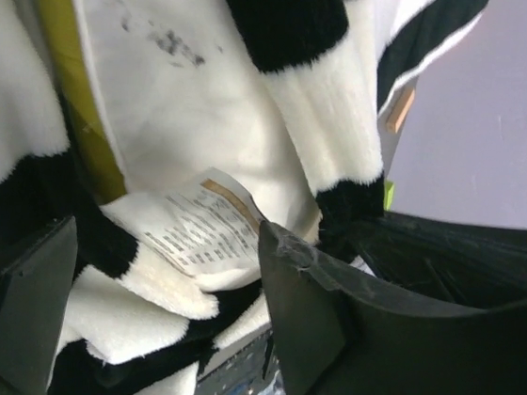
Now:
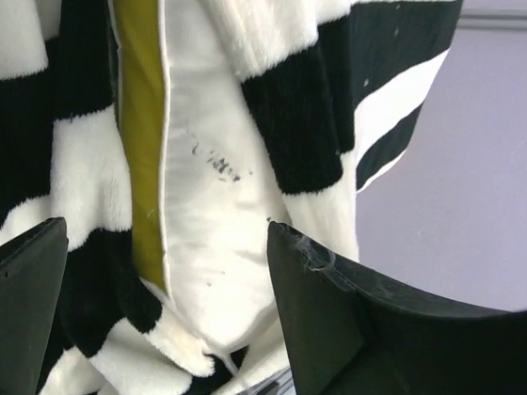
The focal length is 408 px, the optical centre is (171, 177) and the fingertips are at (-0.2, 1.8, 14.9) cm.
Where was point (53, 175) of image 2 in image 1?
out of view
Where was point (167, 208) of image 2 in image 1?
[113, 117]
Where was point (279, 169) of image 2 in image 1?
[248, 35]
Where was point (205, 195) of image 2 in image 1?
[157, 91]
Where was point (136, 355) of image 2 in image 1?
[112, 303]
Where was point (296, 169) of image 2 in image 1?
[273, 29]
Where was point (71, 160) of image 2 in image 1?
out of view
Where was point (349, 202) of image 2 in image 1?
[364, 73]
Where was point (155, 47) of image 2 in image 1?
out of view
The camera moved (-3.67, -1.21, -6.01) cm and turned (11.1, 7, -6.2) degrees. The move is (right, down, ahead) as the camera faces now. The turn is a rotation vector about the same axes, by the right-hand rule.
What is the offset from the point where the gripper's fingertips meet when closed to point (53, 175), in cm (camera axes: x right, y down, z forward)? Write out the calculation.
In image 1: out of view, so can't triangulate
Estimated depth ≈ 18.5 cm
Right of the camera = (x - centre x) * depth / focal length = (53 - 171) * 18.5 / 408 = -5.4 cm
Down from the camera = (y - centre y) * depth / focal length = (175 - 177) * 18.5 / 408 = -0.1 cm
From the fingertips = (right, down, depth) - fingertips = (-5.4, -0.1, 18.5) - (-0.2, 1.8, 14.9) = (-5.2, -1.9, 3.6) cm
Between the fingers? no
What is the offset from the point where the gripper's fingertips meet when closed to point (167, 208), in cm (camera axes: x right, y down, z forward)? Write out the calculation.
In image 1: (113, 117)
Lens distortion: small
Without the rotation = (113, 117) rotated by (-11.1, -7, 6.2) degrees = (65, 187)
Parallax in x = 65 - 167 = -102 px
Pixels from centre = 65 - 171 = -106 px
Depth = (focal length * move right - pixels from centre * move ahead) / parallax = (408 * (-3.67) - (-106) * (-6.01)) / (-102) = (-1497.36 - 637.06) / (-102) = -2134.42 / (-102) = 20.9 cm
Right of the camera = (x - centre x) * depth / focal length = (167 - 171) * 20.9 / 408 = -0.2 cm
Down from the camera = (y - centre y) * depth / focal length = (208 - 177) * 20.9 / 408 = 1.6 cm
From the fingertips = (right, down, depth) - fingertips = (-0.2, 1.6, 20.9) - (-0.2, 1.8, 14.9) = (0.0, -0.2, 6.0) cm
Between the fingers? no
